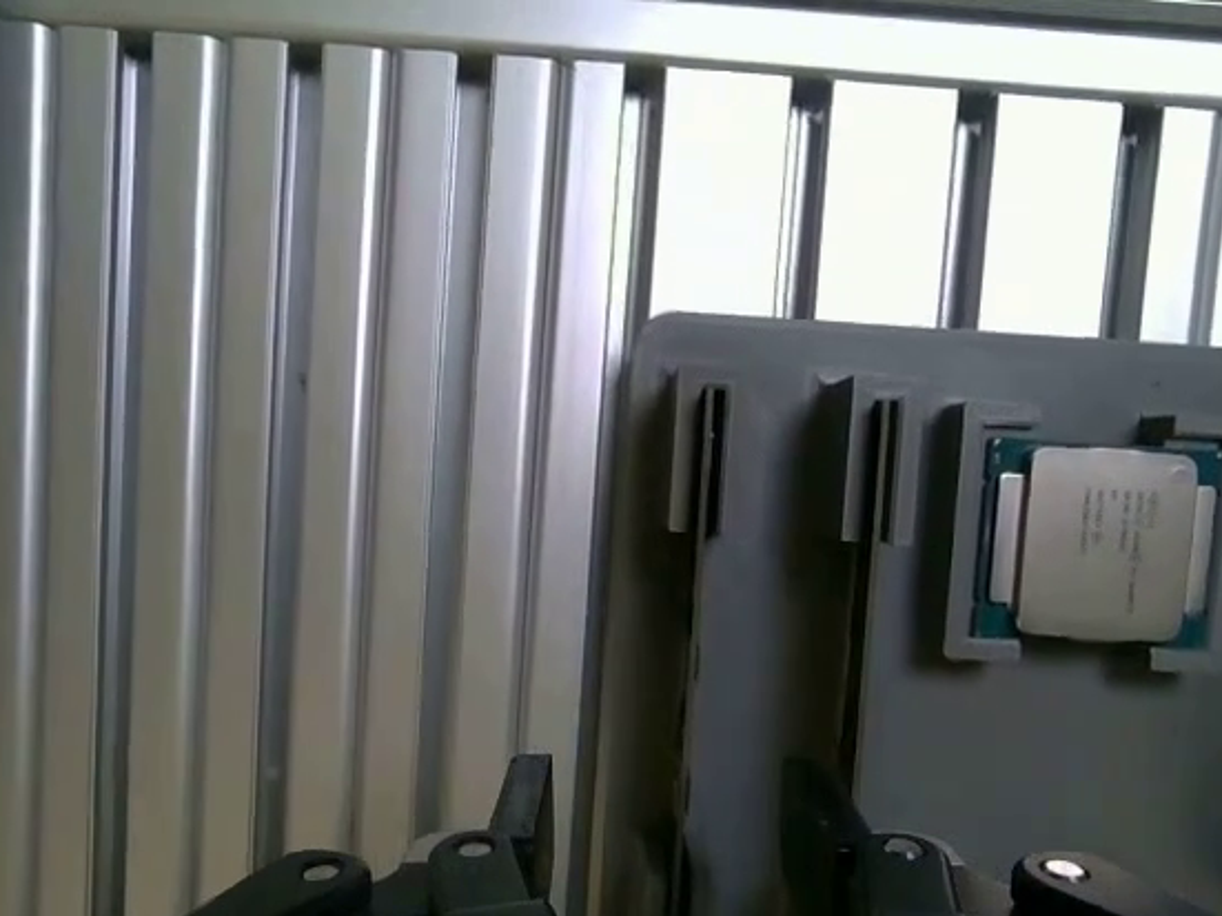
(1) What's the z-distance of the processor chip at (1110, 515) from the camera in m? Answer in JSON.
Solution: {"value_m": 0.190}
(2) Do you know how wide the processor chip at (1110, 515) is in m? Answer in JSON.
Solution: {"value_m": 0.038}
